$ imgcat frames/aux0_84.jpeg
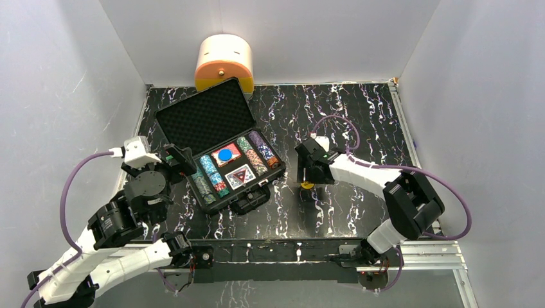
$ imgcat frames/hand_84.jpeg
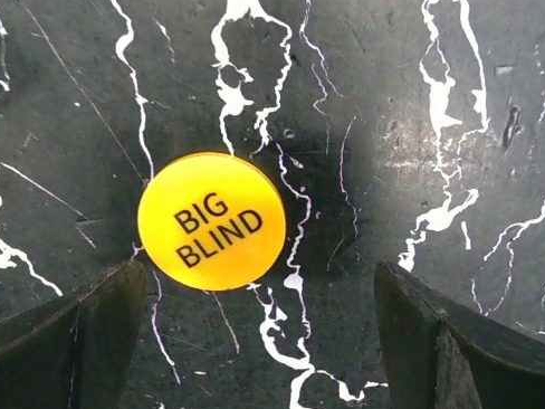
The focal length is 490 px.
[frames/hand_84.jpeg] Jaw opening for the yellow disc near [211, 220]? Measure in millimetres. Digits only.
50
